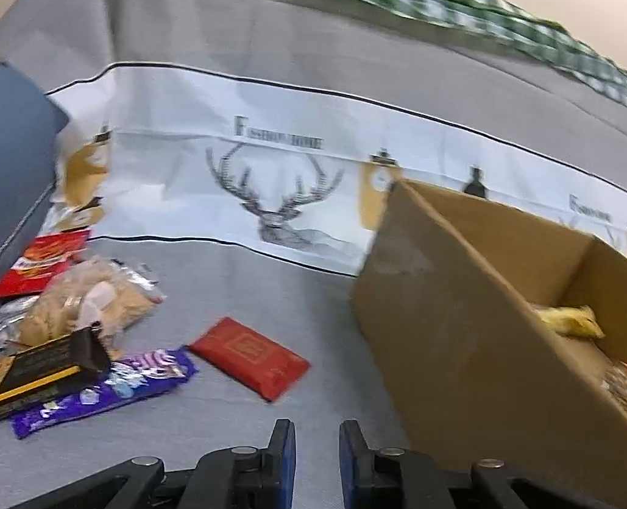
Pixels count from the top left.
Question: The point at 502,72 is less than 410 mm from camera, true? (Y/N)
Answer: N

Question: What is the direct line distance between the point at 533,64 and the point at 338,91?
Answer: I get 376 mm.

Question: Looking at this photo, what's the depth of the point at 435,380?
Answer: Maybe 270 mm.

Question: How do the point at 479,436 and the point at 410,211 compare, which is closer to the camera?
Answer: The point at 479,436 is closer to the camera.

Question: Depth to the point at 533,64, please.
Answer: About 686 mm.

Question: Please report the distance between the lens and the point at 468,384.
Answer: About 237 mm.

